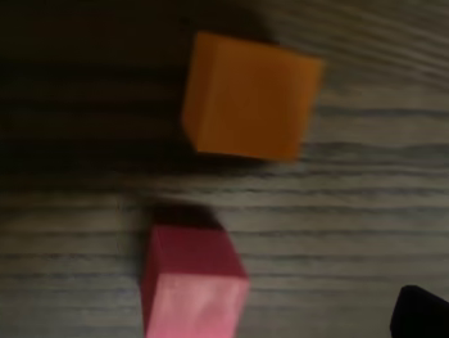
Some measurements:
Forward gap along the approach axis between gripper tips and the orange cube near (253, 80)? Report lengths in m. Answer in a sentence. -> Depth-wise, along the approach, the orange cube near (253, 80) lies in front of the fingers by 0.022 m.
For alignment with the orange cube near (253, 80), is a rightward move of the end effector required? Write 1 for yes and 0 for no. -> 1
how far do the fingers have to go forward to get to the pink cube near (195, 279)
Report lengths in m. Answer in a sentence. -> The remaining forward travel before the fingers are even with the pink cube near (195, 279) is 0.015 m.
